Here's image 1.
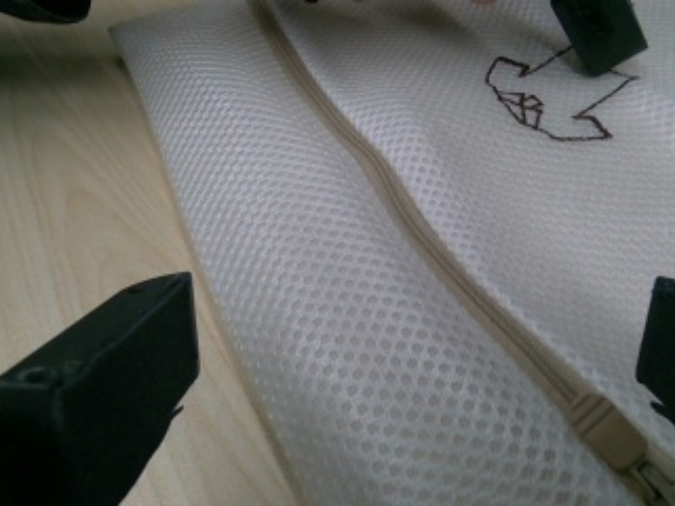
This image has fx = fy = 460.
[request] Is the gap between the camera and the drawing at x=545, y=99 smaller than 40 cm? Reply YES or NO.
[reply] YES
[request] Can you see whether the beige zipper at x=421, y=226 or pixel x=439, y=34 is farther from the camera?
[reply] Probably pixel x=439, y=34.
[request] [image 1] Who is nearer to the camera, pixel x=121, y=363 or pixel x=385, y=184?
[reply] Pixel x=121, y=363 sits closer.
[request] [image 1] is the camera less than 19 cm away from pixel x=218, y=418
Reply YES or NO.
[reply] YES
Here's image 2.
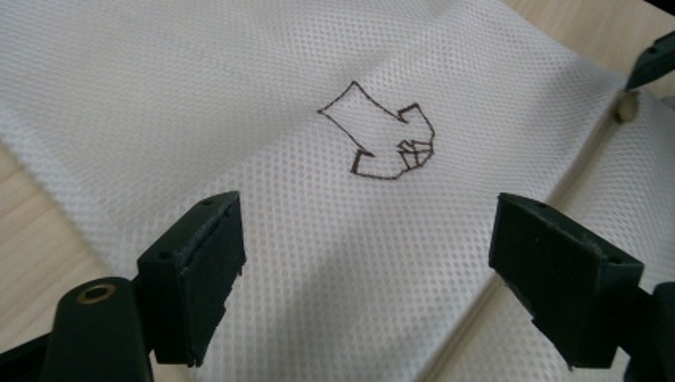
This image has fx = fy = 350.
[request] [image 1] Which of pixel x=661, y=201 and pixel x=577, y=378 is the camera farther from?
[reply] The more distant is pixel x=661, y=201.
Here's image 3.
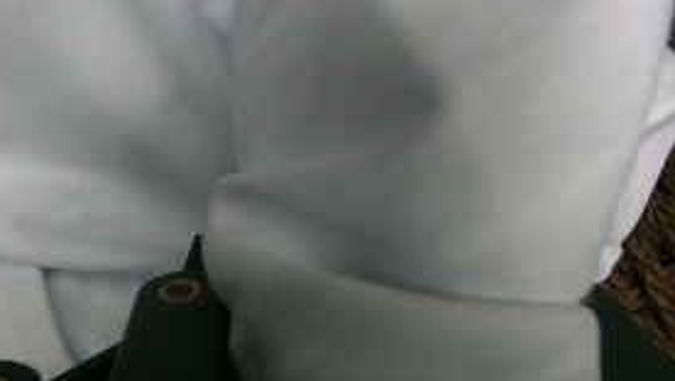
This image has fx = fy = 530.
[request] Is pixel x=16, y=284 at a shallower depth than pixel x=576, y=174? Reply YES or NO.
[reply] NO
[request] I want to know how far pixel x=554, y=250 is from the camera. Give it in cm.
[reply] Looks like 6.8 cm.
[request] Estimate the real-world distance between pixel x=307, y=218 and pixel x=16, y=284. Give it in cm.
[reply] The distance is about 6.2 cm.
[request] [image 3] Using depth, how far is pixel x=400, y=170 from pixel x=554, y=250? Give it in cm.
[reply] Somewhere around 2.1 cm.
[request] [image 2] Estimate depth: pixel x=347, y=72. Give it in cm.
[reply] It's 21.4 cm away.
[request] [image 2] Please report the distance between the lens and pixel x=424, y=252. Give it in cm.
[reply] That's 17.1 cm.
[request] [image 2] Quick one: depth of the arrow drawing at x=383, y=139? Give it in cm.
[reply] The camera is 19.6 cm from the arrow drawing at x=383, y=139.
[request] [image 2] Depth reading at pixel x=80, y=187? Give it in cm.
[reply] Roughly 16.0 cm.
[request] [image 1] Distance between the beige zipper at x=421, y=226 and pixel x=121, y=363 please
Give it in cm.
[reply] It's about 11.1 cm.
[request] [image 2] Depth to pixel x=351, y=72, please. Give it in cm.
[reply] I'd say 21.4 cm.
